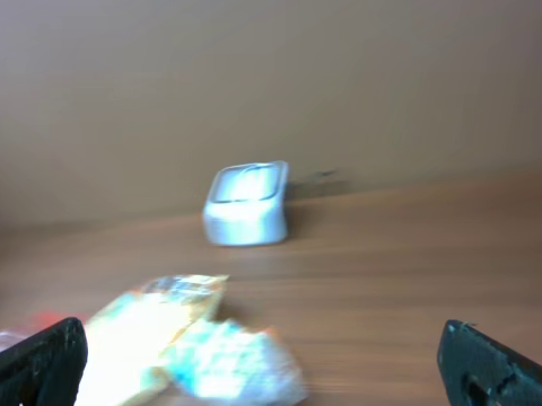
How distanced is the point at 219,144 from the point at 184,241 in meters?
0.187

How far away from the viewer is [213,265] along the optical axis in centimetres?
54.1

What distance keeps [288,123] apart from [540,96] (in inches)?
14.03

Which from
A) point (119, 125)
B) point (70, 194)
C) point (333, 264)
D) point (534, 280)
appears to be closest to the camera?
point (534, 280)

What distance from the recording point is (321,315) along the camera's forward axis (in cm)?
38.2

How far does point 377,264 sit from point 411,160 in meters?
0.232

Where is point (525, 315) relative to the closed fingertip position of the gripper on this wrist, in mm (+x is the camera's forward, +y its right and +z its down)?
(215, 216, 60)

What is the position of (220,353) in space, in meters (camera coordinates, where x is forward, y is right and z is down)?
(0.291, -0.040, 0.120)

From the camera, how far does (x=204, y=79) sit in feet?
2.048

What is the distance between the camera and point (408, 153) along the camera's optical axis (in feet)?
1.917

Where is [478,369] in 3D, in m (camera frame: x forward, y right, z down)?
(0.079, 0.044, 0.036)

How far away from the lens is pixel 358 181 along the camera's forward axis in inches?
24.73

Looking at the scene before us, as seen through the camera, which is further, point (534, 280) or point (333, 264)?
point (333, 264)

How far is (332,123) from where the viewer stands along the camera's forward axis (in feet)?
1.962

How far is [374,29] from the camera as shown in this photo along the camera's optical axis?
519mm

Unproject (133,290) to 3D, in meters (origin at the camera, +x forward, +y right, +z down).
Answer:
(0.544, -0.206, 0.131)

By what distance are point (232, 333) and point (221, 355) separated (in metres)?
0.023

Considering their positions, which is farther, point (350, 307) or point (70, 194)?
point (70, 194)

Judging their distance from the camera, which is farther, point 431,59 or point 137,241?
point 137,241

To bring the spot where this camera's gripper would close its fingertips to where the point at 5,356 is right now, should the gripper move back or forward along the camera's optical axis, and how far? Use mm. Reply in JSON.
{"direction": "back", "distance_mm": 26}

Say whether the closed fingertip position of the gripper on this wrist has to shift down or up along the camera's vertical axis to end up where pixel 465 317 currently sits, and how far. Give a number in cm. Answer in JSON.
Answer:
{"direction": "down", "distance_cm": 6.7}

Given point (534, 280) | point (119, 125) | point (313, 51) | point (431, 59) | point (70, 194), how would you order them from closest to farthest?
1. point (534, 280)
2. point (431, 59)
3. point (313, 51)
4. point (119, 125)
5. point (70, 194)

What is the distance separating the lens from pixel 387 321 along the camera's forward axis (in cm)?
34.6

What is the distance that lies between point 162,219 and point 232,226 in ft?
0.984

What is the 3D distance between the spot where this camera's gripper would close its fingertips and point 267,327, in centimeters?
30.8

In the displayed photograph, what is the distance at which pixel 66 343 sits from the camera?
0.085m

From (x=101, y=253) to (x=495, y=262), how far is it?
2.173 feet
